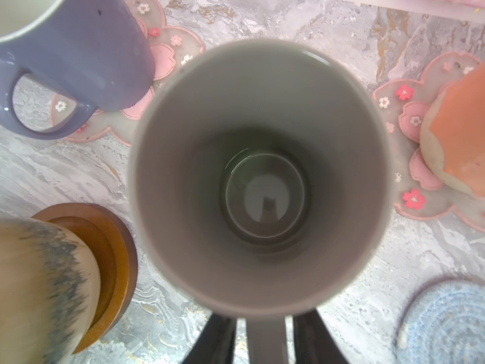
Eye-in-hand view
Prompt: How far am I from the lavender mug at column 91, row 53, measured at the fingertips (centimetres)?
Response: 17.1 cm in a straight line.

